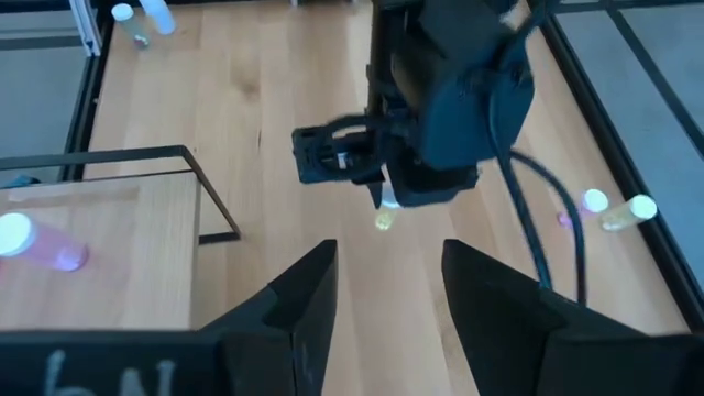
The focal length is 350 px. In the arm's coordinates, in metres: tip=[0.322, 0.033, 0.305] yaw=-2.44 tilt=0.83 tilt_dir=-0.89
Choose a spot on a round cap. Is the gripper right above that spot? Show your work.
Round cap: at (15, 223)
Where the gripper would land: (354, 341)
Offset right in the image ≈ -0.221 m
Offset up in the image ≈ 0.050 m
Image right, in the arm's axes = (cos(yaw), sin(yaw)) = (cos(-2.44), sin(-2.44)) = (-0.764, -0.645)
Image up, in the arm's axes = (-sin(yaw), cos(yaw)) = (0.645, -0.764)
Move = offset right * image right + offset up * image up = -0.221 * (-0.764, -0.645) + 0.050 * (0.645, -0.764) = (0.201, 0.104) m
New position = tip + move = (0.322, 0.033) + (0.201, 0.104) = (0.523, 0.137) m
Distance to move = sqrt(0.201^2 + 0.104^2) = 0.226 m
Lined up (within 0.02 m)? 0.226 >= 0.02, so no
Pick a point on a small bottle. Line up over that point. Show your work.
Small bottle: at (33, 241)
Where the gripper would land: (354, 341)
Offset right in the image ≈ -0.211 m
Offset up in the image ≈ 0.041 m
Image right, in the arm's axes = (cos(yaw), sin(yaw)) = (cos(-2.44), sin(-2.44)) = (-0.764, -0.645)
Image up, in the arm's axes = (-sin(yaw), cos(yaw)) = (0.645, -0.764)
Move = offset right * image right + offset up * image up = -0.211 * (-0.764, -0.645) + 0.041 * (0.645, -0.764) = (0.188, 0.105) m
New position = tip + move = (0.322, 0.033) + (0.188, 0.105) = (0.510, 0.138) m
Distance to move = sqrt(0.188^2 + 0.105^2) = 0.215 m
Lined up before the move (within 0.02 m)? 0.215 >= 0.02, so no
